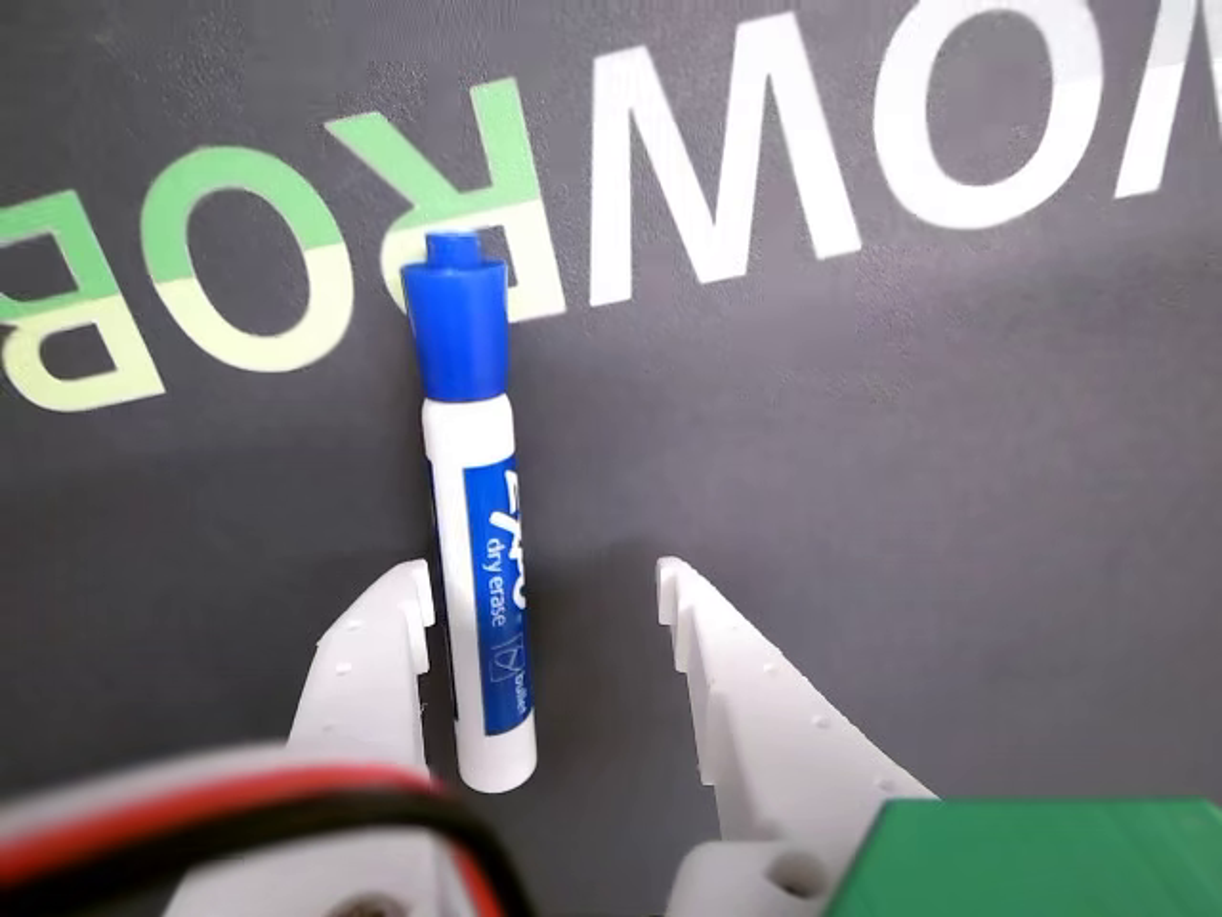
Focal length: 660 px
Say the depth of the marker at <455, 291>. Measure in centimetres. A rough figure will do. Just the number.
11
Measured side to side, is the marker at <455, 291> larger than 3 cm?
No
